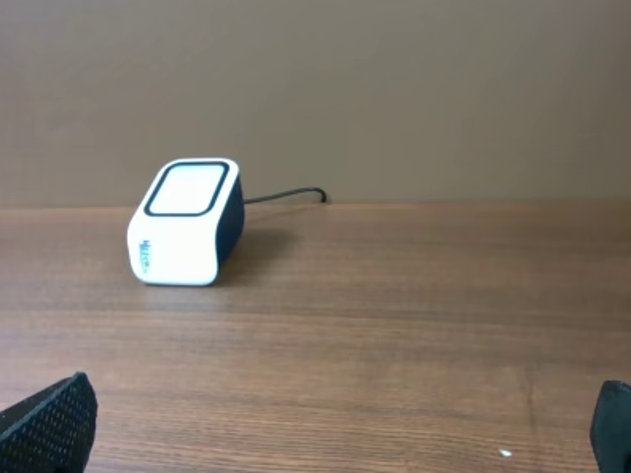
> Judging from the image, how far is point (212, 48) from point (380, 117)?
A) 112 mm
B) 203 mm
B)
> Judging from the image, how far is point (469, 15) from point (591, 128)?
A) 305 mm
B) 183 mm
B)
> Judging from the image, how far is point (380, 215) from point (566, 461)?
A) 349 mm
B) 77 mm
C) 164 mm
A)
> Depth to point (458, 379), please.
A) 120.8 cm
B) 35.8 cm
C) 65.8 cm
B)
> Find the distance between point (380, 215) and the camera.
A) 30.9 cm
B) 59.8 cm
B)
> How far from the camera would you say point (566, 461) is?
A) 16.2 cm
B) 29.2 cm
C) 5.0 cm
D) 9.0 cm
B)
